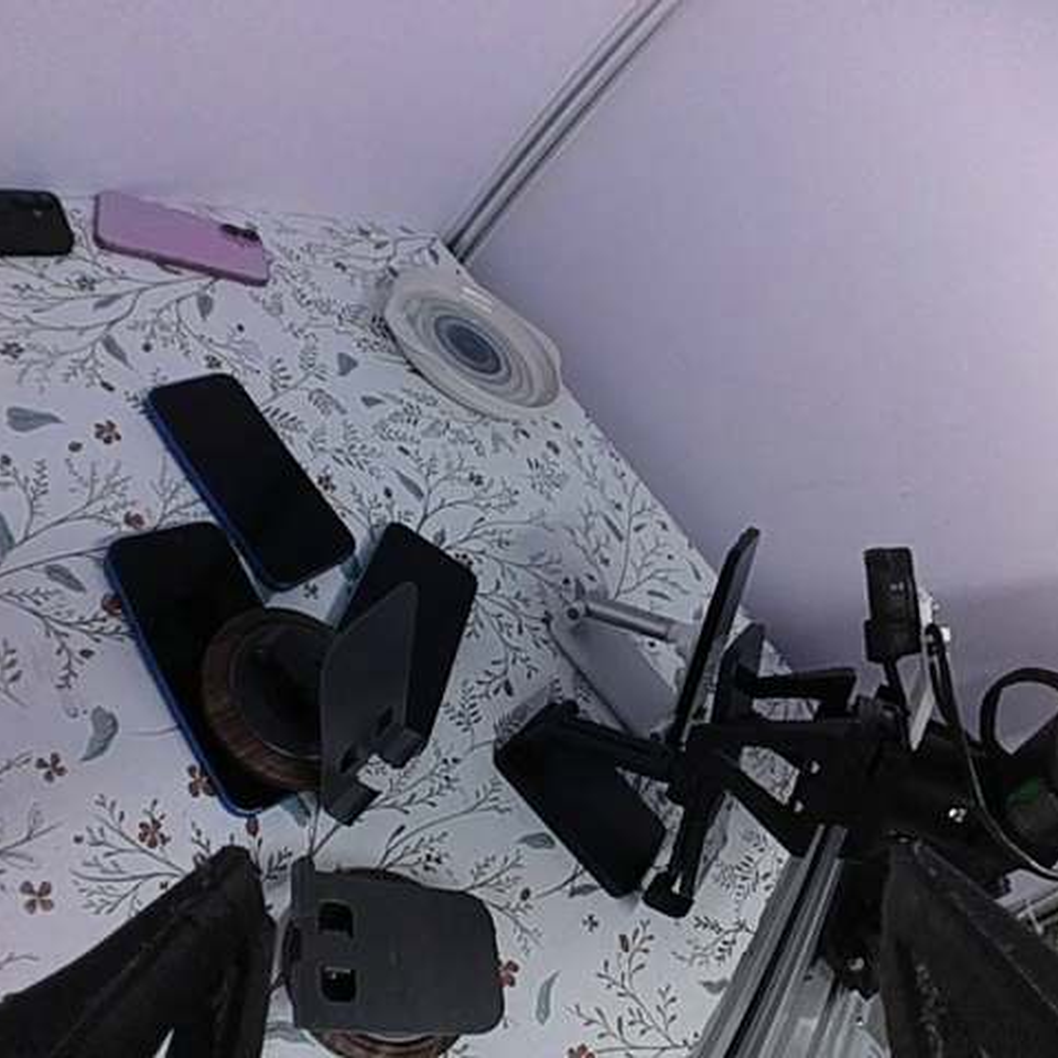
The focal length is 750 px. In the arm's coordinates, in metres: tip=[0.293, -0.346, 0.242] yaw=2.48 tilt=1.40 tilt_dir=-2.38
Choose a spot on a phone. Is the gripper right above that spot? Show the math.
Phone: at (263, 497)
Spot straight below the gripper: (174, 1042)
Error right in the image ≈ -0.048 m (measured parallel to the ground, though from here the point appears right of the landing spot)
Error up in the image ≈ 0.281 m
Image right, in the arm's axes = (cos(yaw), sin(yaw)) = (cos(2.48), sin(2.48)) = (-0.789, 0.614)
Image up, in the arm's axes = (-sin(yaw), cos(yaw)) = (-0.614, -0.789)
Move = error right × image right + error up × image up = -0.048 × (-0.789, 0.614) + 0.281 × (-0.614, -0.789) = (-0.135, -0.251) m
Target = tip + move = (0.293, -0.346) + (-0.135, -0.251) = (0.158, -0.597) m
Distance to move = √((-0.135)² + (-0.251)²) = 0.285 m
Lined up (within 0.02 m)? 0.285 ≥ 0.02, so no
